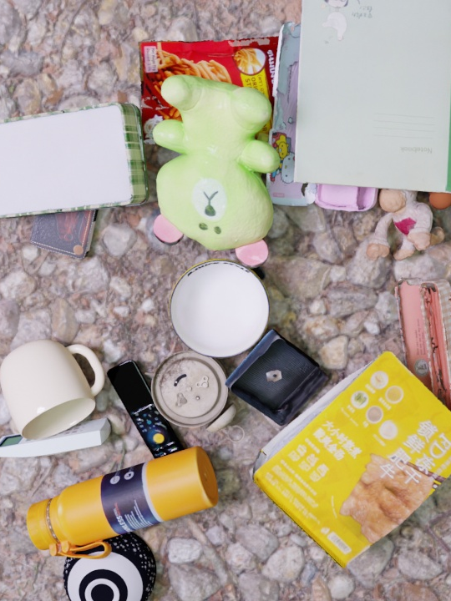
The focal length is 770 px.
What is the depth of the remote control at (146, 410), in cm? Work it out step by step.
Edge pixels: (119, 363), (169, 454)
Real size across the line of sight ≈ 13.0 cm
Size in pixels = √((169 − 119)² + (454 − 363)²) = 104 px
Depth = focal length × real size / size in pixels = 770 × 13.0 / 104 = 96.2 cm
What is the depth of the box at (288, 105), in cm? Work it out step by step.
Edge pixels: (282, 26), (368, 210)
Real size across the line of sight ≈ 23.4 cm
Size in pixels = √((368 − 282)² + (210 − 26)²) = 203 px
Depth = focal length × real size / size in pixels = 770 × 23.4 / 203 = 88.8 cm
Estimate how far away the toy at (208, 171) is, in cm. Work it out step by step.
Edge pixels: (215, 81), (215, 250)
Real size across the line of sight ≈ 18.6 cm
Size in pixels = 250 − 81 = 169 px
Depth = focal length × real size / size in pixels = 770 × 18.6 / 169 = 84.7 cm
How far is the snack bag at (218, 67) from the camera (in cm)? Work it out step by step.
Edge pixels: (141, 86), (272, 86)
Real size across the line of sight ≈ 15.3 cm
Size in pixels = 272 − 141 = 131 px
Depth = focal length × real size / size in pixels = 770 × 15.3 / 131 = 89.9 cm
